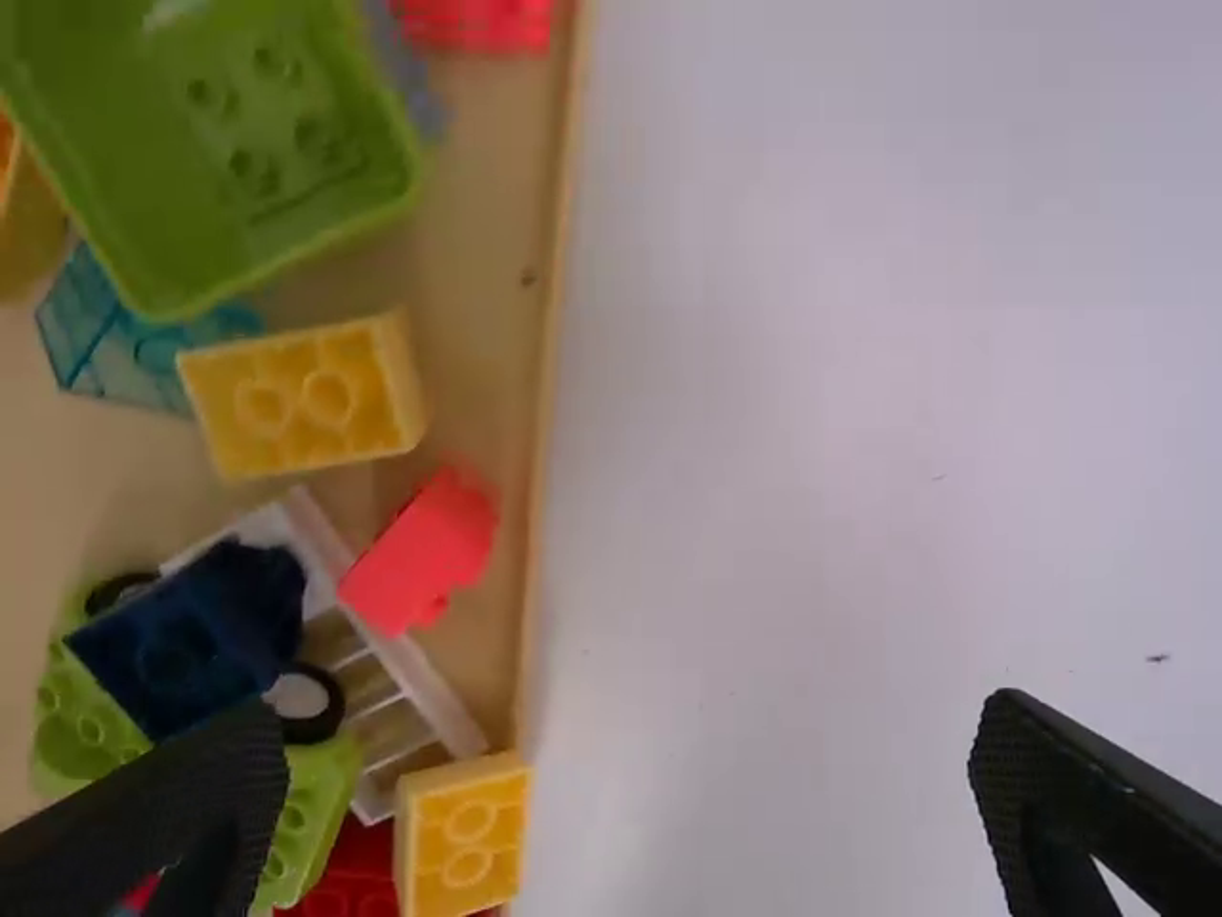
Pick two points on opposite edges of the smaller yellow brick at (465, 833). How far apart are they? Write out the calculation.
Actual span ≈ 3.6 cm
Opposite edges: (396, 833), (524, 833)
Apparent span = 524 - 396 = 128 px
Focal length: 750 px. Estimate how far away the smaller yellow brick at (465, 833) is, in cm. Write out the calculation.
Depth = focal length · actual span / apparent span = 750 · 3.6 / 128 = 21.1 cm
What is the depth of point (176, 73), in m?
0.147
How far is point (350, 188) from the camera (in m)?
0.153
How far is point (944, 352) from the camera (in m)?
0.192
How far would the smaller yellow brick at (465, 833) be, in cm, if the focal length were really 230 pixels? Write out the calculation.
Depth = focal length · actual span / apparent span = 230 · 3.6 / 128 = 6.5 cm
